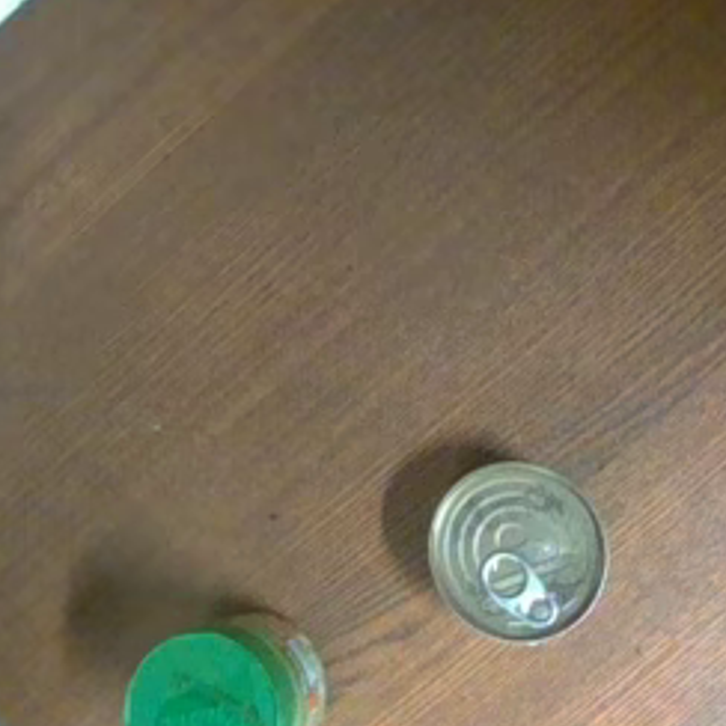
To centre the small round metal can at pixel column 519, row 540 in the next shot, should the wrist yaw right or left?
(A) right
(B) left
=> A
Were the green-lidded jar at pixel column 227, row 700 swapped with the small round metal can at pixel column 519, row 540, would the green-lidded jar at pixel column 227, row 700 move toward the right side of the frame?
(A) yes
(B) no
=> A
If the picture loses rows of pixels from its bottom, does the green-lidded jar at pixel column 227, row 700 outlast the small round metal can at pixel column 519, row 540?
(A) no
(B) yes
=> A
